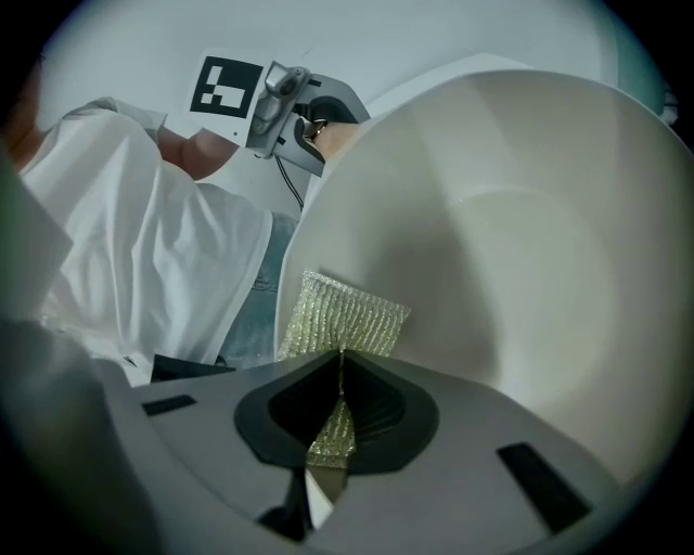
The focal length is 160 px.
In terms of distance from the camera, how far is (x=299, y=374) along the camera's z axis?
0.072m

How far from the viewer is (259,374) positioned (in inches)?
2.62

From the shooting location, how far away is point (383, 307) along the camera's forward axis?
0.392 ft

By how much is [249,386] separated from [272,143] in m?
0.206

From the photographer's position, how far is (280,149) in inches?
5.81

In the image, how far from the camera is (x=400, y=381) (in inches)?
2.54

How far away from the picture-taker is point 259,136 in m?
0.129

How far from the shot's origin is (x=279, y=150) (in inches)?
5.84

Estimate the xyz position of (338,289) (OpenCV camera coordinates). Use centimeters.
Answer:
(-0.4, 1.3, 12.1)

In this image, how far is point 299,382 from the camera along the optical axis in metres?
0.067

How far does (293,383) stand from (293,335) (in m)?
0.054

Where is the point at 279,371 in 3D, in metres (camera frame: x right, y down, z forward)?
(-0.033, 0.051, 0.073)

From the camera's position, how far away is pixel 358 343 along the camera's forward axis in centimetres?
11.5

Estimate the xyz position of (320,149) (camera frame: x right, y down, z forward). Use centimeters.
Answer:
(-2.7, -13.6, 15.4)
